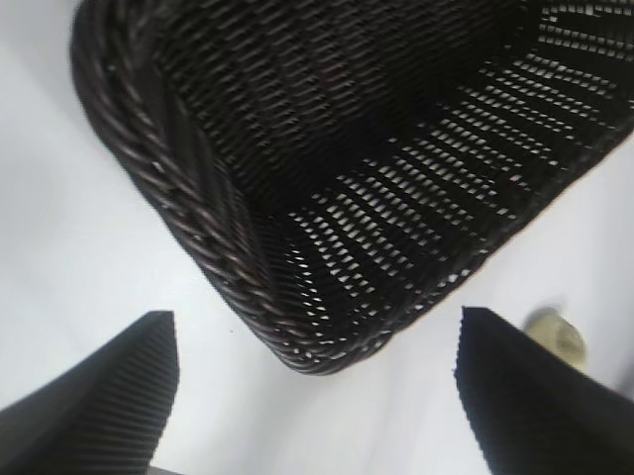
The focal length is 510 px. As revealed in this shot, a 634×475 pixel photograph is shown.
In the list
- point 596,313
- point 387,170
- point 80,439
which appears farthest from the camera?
point 596,313

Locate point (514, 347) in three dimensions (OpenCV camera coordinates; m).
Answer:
(0.037, 0.024, 0.099)

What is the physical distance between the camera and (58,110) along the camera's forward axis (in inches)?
8.23

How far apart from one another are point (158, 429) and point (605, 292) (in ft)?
1.337

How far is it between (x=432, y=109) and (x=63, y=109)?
191 millimetres

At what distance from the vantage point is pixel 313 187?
283 millimetres

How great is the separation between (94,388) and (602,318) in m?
0.439

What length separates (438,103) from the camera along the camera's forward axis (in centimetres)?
29.7

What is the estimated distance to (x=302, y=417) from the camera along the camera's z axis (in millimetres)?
331

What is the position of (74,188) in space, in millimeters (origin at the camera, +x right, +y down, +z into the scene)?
(-106, -15, 220)

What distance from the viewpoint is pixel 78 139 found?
21.5 cm

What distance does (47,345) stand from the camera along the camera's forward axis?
0.765 feet

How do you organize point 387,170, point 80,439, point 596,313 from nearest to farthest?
point 80,439
point 387,170
point 596,313

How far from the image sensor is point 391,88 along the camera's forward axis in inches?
11.02

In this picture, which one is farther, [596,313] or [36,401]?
[596,313]

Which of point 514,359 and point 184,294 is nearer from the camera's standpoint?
point 514,359

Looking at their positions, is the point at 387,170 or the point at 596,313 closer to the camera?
the point at 387,170

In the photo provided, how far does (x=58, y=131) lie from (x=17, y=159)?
0.064ft

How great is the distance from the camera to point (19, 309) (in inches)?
8.81

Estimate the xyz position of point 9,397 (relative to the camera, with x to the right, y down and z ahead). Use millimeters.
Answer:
(-142, 78, 233)

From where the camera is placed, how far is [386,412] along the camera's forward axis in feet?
1.170

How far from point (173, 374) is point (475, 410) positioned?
68mm

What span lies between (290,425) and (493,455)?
24.3cm
